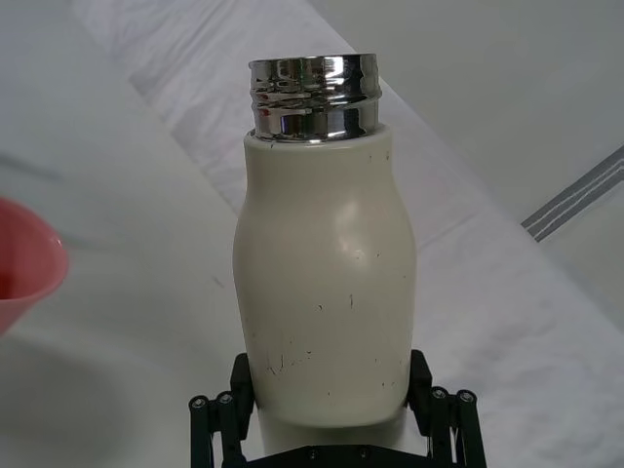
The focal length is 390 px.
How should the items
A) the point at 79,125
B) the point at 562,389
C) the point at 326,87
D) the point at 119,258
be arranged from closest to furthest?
the point at 326,87 < the point at 119,258 < the point at 79,125 < the point at 562,389

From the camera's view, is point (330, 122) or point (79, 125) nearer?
point (330, 122)

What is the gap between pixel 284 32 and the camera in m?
0.638

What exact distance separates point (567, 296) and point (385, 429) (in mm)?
516

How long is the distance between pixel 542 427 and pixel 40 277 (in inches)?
25.66

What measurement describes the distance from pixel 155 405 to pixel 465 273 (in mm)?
460

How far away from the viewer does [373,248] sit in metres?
0.117

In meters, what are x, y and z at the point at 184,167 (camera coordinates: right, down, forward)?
(-0.210, -0.117, 0.616)

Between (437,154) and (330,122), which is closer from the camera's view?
(330,122)

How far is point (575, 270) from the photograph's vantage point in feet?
2.417

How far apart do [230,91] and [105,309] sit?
0.483 meters

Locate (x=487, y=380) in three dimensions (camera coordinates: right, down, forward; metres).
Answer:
(0.262, 0.213, 0.578)

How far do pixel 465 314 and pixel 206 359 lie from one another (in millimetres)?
400

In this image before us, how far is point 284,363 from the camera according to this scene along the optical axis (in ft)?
0.433

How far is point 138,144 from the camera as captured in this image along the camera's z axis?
551 millimetres

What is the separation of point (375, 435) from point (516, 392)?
52.7cm

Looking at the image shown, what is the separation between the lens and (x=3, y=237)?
200mm

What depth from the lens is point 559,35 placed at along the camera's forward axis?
702 millimetres

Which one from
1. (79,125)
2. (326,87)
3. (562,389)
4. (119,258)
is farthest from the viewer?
(562,389)

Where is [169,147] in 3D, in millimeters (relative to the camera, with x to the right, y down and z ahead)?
(-237, -150, 621)

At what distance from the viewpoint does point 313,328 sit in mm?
122

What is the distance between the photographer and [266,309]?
125 millimetres
